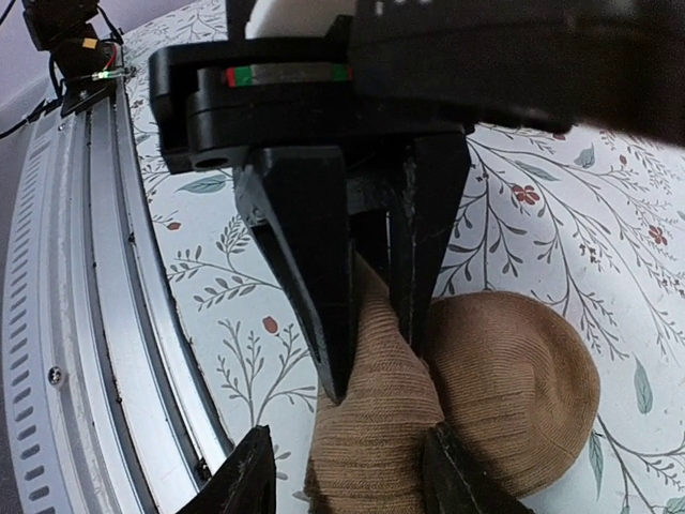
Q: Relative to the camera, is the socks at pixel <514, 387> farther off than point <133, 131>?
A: no
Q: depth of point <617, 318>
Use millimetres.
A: 135
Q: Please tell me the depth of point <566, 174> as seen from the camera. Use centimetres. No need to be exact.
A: 19
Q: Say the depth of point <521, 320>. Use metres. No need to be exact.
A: 0.12
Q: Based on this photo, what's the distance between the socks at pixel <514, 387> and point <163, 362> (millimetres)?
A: 144
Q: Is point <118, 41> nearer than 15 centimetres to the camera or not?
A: no
